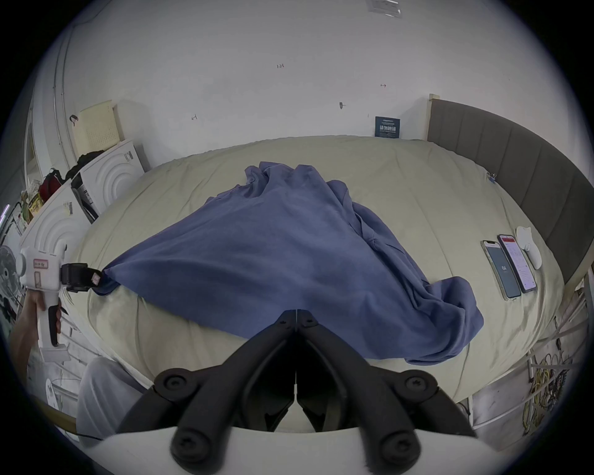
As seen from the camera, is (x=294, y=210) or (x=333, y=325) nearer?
(x=333, y=325)

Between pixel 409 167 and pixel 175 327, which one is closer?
pixel 175 327

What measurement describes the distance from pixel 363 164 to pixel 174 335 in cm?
62.5

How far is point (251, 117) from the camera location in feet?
3.03

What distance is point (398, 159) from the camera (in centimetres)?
52.4

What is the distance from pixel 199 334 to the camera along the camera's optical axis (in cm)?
19.0

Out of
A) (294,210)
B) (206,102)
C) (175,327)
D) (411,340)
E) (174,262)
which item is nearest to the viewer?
(411,340)

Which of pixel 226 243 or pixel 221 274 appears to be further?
pixel 226 243

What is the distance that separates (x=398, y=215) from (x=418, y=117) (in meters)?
1.08

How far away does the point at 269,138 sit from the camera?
102.1 centimetres

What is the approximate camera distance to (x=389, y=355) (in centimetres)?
14.3

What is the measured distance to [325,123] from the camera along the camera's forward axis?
3.075 ft

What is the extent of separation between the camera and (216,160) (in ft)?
2.35

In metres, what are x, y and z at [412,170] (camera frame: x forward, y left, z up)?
(0.458, -0.369, 0.216)

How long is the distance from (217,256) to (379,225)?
257mm

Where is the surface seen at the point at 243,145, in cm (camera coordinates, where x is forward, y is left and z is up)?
(90.9, 31.4, 54.3)

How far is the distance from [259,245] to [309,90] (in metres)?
1.05

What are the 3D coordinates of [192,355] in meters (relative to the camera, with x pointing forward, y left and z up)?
(0.169, 0.136, -0.154)

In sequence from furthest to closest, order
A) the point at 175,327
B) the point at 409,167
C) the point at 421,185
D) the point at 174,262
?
the point at 409,167, the point at 421,185, the point at 174,262, the point at 175,327

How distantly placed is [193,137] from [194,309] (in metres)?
1.31

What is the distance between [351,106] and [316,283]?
111.5 centimetres

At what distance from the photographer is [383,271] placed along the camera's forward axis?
0.21m

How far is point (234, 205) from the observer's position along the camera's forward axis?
1.131ft
